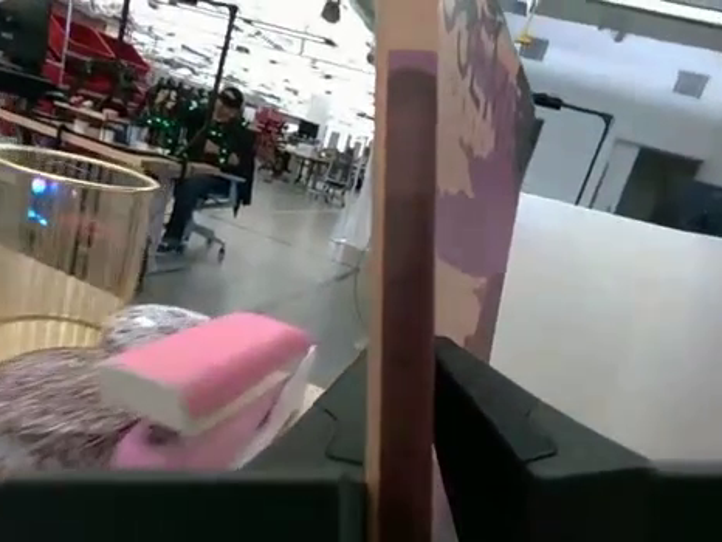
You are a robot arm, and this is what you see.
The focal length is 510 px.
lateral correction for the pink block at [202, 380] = left
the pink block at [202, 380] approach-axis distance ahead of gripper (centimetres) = 3
